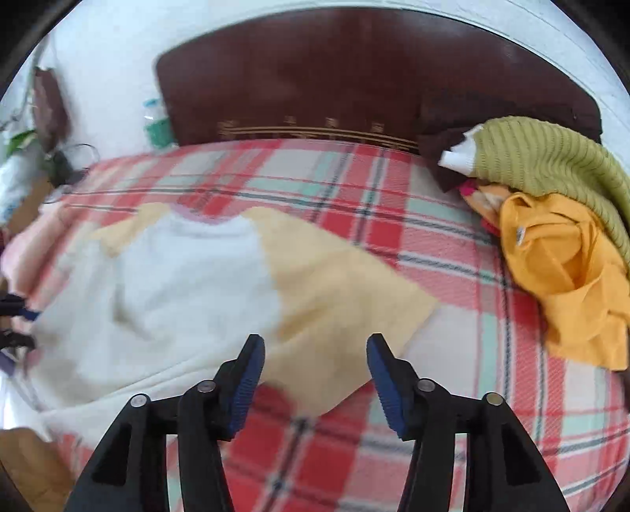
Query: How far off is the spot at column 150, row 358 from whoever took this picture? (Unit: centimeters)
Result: 15.7 cm
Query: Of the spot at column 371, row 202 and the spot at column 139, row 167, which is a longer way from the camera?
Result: the spot at column 139, row 167
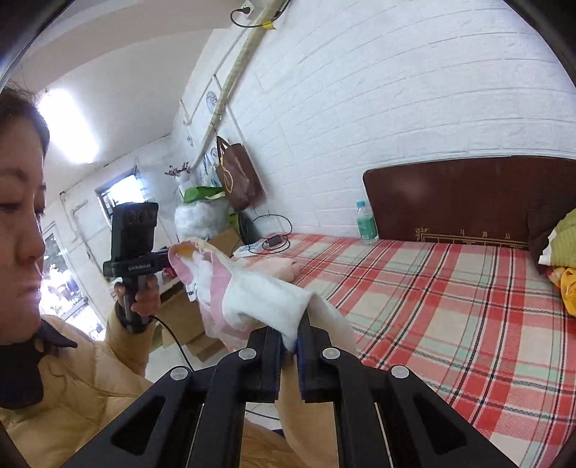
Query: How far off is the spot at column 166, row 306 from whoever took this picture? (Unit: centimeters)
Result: 123.2 cm
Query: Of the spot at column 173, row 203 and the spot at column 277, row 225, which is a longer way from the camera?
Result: the spot at column 173, row 203
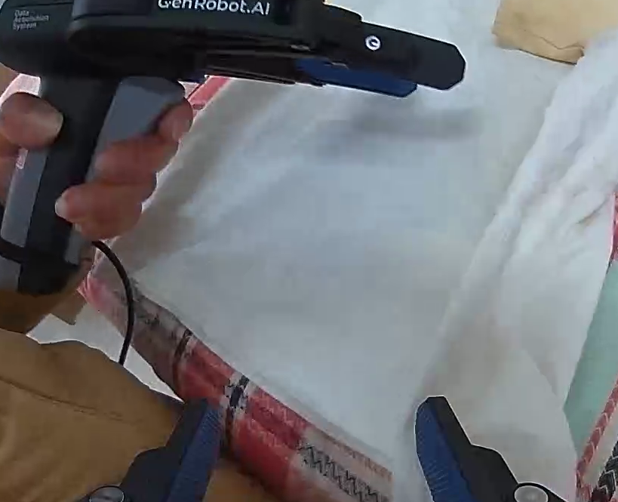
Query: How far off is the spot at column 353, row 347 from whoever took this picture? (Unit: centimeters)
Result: 17.4 cm
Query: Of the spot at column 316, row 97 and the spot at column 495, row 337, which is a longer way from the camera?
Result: the spot at column 316, row 97
